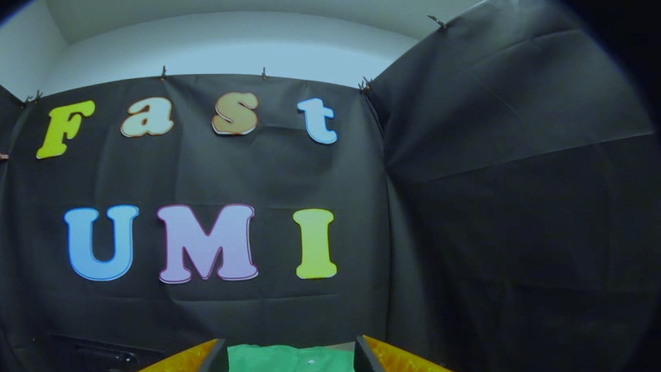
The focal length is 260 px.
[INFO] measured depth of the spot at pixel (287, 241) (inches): 37.4
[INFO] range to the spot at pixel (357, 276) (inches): 38.0
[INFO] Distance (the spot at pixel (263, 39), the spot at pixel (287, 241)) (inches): 58.2
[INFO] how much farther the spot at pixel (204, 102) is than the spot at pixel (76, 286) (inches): 20.3
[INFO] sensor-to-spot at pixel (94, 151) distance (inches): 29.7
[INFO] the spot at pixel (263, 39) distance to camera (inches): 57.3
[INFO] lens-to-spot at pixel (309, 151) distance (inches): 45.3
